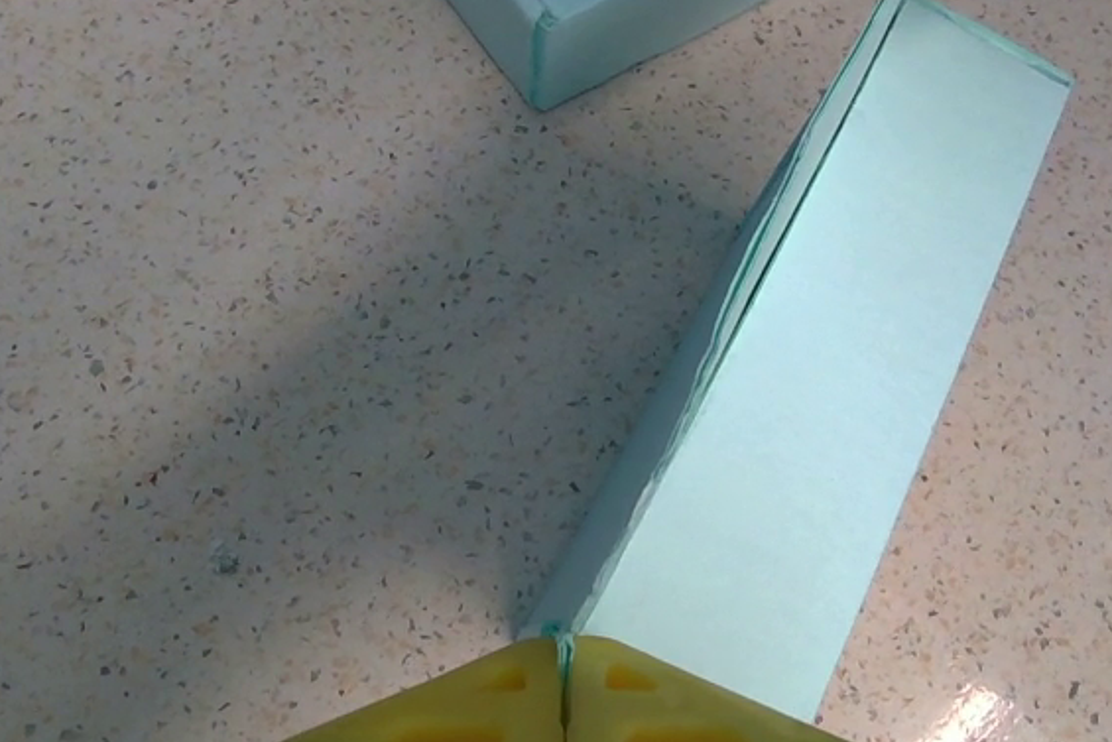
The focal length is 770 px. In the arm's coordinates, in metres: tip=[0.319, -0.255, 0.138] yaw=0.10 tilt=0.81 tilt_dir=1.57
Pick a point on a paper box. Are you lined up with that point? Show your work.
Paper box: at (725, 556)
Where the gripper would land if it went straight down: (522, 669)
Error right in the picture ≈ 0.027 m
Error up in the picture ≈ 0.017 m
Picture right, in the arm's axes = (cos(yaw), sin(yaw)) = (cos(0.10), sin(0.10)) = (0.995, 0.100)
Picture up, in the arm's axes = (-sin(yaw), cos(yaw)) = (-0.100, 0.995)
Move = error right * picture right + error up * picture up = 0.027 * (0.995, 0.100) + 0.017 * (-0.100, 0.995) = (0.025, 0.020) m
Goal = tip + move = (0.319, -0.255) + (0.025, 0.020) = (0.344, -0.235) m
Length of the move = sqrt(0.025^2 + 0.020^2) = 0.032 m
Lined up (within 0.02 m)? 0.032 >= 0.02, so no
